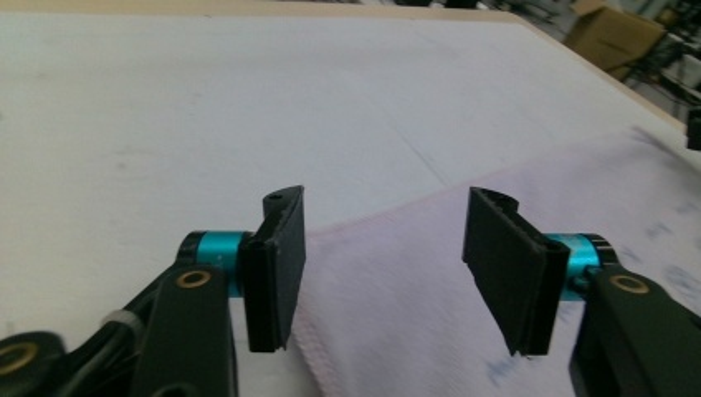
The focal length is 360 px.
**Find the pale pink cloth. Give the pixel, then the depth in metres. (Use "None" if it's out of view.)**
(429,280), 0.157 m

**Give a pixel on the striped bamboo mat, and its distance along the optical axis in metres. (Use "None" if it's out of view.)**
None

